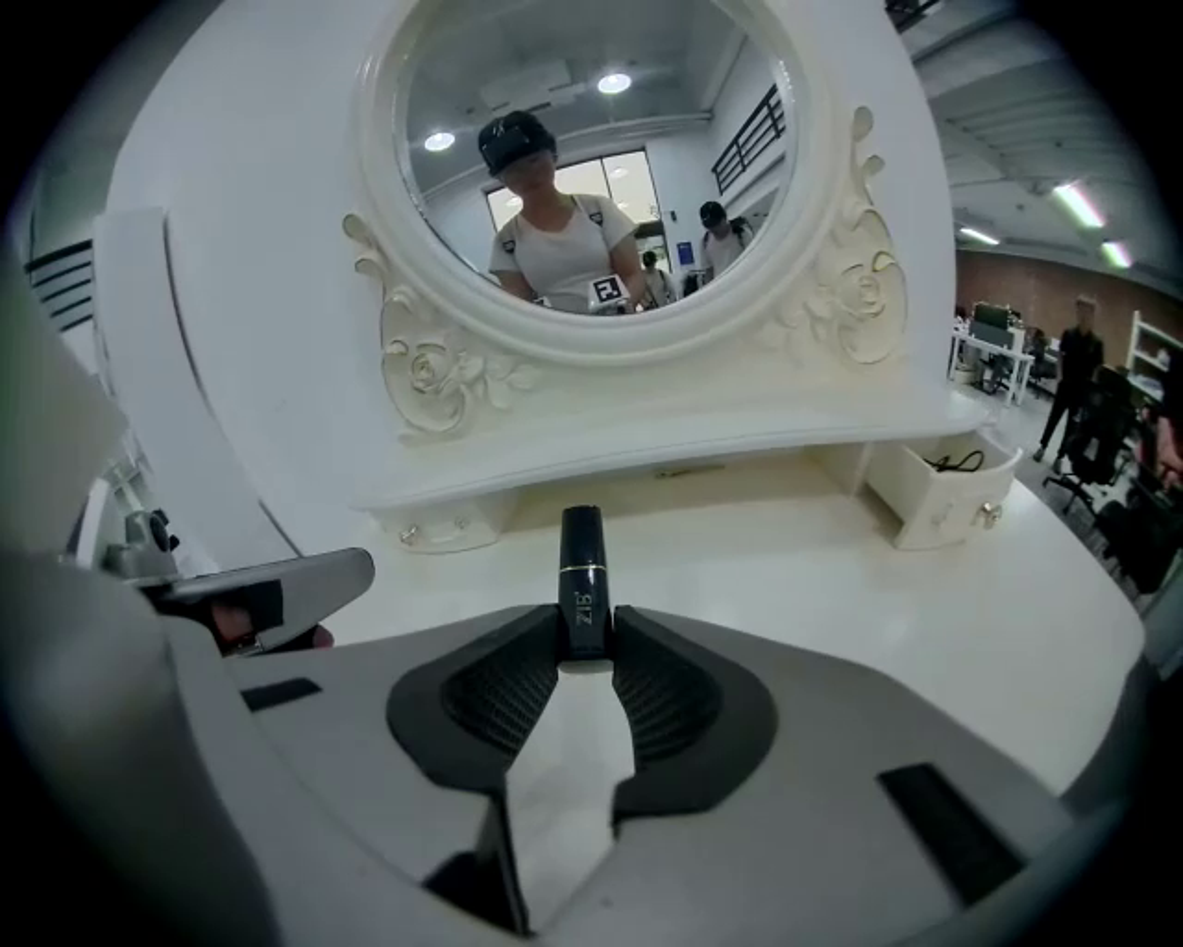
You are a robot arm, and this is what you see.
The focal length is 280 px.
What distance is the black lipstick from the camera at, in cm? No need to be exact.
Answer: about 12 cm
In the real world, how wide is the black lipstick, in cm? No need to be exact.
Answer: about 2 cm
